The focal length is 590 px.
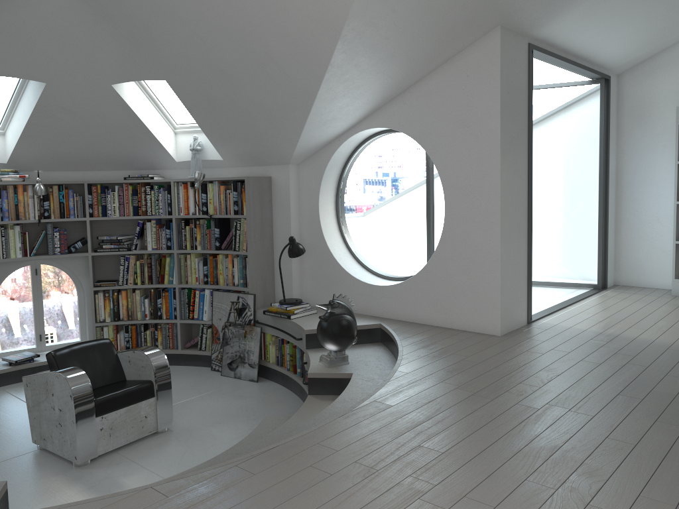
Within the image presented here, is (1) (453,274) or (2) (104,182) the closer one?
(1) (453,274)

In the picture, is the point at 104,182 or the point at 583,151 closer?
the point at 104,182

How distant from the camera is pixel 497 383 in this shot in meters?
3.62

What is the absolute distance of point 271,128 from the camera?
5.44 metres

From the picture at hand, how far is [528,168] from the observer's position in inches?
198

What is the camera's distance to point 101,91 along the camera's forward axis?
18.1 feet

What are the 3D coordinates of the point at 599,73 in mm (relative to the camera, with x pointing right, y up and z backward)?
(2772, 1741, -6276)

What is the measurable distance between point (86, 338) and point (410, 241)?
19499 millimetres

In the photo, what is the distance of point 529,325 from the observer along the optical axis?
5.08m

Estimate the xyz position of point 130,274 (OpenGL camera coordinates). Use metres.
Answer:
(-2.29, -0.42, -6.44)

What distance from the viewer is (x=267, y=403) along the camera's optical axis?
5289 millimetres

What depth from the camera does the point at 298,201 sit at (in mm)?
6122

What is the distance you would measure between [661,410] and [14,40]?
5.28 meters

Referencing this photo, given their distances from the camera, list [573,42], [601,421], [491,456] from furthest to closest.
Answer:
[573,42], [601,421], [491,456]

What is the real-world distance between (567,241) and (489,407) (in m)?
25.9

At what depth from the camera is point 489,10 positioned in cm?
427

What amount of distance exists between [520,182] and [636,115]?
2.76 metres

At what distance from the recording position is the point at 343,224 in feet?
75.5

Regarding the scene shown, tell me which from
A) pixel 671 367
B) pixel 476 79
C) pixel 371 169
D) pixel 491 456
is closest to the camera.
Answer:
pixel 491 456

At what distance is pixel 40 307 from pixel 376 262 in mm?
19877

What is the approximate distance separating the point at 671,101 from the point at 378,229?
19424mm

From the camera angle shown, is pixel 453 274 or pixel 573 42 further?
pixel 573 42

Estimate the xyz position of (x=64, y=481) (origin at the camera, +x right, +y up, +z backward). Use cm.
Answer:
(-184, -164, -393)
